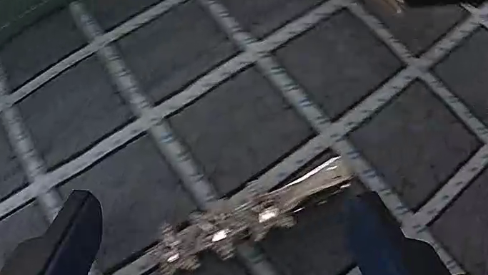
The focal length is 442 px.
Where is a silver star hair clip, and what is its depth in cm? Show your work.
Pixel: (253, 223)
Edge pixels: (152, 262), (348, 173)
Size in the image = √((348 − 152)² + (262 − 173)²) = 215 px
Actual size ≈ 6.3 cm
Distance from the camera = focal length × actual size / size in the image = 442 × 6.3 / 215 = 13.0 cm
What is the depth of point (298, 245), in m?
0.119
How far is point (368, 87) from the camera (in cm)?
14.4
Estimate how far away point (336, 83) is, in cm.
14.6
